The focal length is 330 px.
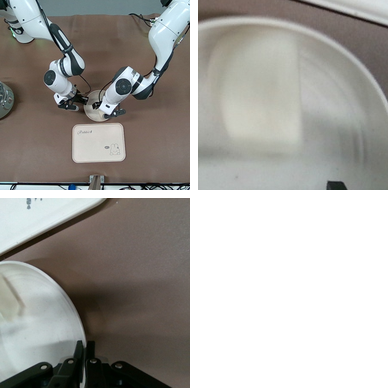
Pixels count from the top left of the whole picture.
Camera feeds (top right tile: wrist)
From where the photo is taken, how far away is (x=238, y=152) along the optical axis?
0.20 m

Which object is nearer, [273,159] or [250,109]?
[250,109]

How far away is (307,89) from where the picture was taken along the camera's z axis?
0.20 metres

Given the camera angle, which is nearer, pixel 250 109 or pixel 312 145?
pixel 250 109

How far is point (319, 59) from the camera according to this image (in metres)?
0.19

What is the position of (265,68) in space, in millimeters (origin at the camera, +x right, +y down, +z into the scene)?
(-15, -14, 177)

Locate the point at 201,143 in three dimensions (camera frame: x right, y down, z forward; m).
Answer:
(-0.053, 0.028, 0.190)

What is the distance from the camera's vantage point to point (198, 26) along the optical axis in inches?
6.27

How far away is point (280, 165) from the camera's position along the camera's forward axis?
0.21 meters

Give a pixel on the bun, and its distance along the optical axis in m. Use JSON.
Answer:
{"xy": [256, 93], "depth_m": 0.178}

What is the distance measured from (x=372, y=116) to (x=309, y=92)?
41mm

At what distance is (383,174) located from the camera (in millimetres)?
212

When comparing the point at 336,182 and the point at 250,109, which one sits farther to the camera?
the point at 250,109

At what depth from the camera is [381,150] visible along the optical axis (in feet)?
0.69

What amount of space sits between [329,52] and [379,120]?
52 mm

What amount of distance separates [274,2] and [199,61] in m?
0.05

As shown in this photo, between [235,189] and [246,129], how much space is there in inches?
1.81

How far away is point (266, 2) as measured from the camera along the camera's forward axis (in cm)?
18.0
